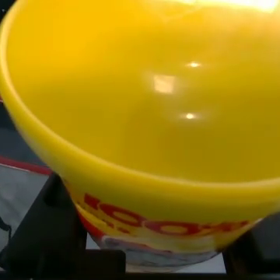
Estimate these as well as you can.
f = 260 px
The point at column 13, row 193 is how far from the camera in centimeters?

About 101.5 centimetres.

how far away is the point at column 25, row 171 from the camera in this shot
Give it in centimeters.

About 105.3 centimetres.

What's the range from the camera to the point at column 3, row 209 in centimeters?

About 99.0 centimetres.

